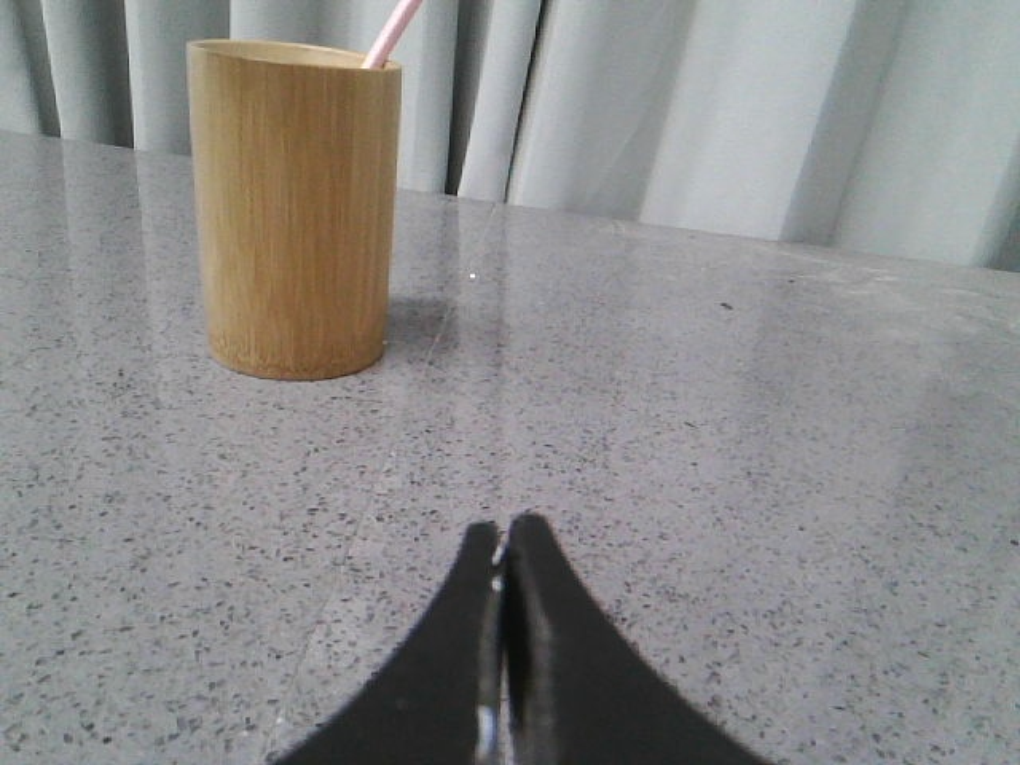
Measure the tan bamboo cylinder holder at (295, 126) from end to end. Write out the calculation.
True size ≈ 14.6 cm
Opposite edges: (293, 45), (293, 378)
Apparent size = 378 − 45 = 333 px
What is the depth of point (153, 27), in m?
0.652
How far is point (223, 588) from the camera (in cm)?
22.1
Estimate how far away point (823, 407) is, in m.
0.378
